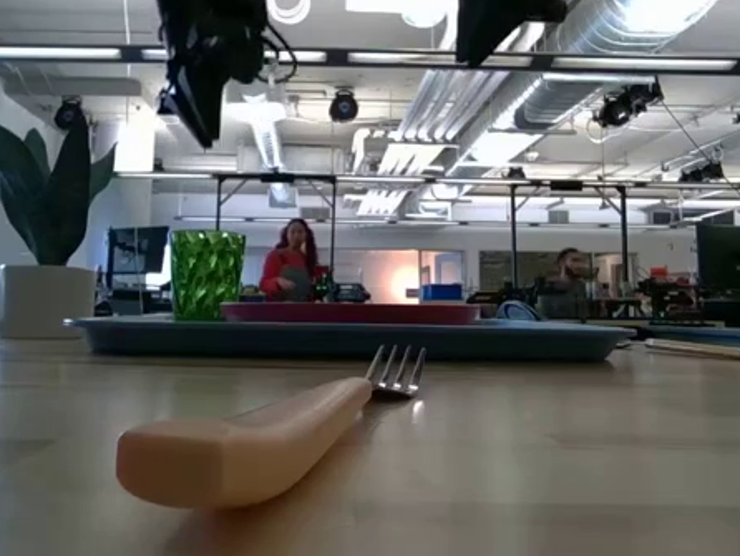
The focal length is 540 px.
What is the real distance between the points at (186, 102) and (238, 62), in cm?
7.8
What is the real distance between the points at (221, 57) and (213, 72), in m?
0.018
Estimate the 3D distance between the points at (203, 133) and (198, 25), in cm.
12.3
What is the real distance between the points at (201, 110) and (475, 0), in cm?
29.4
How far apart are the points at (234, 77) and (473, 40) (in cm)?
28.5
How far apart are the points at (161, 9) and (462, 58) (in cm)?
33.3
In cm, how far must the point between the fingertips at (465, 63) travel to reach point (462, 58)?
1.2
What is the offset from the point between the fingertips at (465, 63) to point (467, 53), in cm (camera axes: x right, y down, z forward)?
-0.3, -0.4, -1.5
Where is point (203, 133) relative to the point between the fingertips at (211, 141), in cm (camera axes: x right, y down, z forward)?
-1.1, -1.1, 0.8
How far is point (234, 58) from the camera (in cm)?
62.5
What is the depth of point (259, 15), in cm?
66.4
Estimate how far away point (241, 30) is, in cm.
53.8
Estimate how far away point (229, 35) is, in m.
0.534
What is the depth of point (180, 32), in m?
0.588
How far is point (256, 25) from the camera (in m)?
0.675
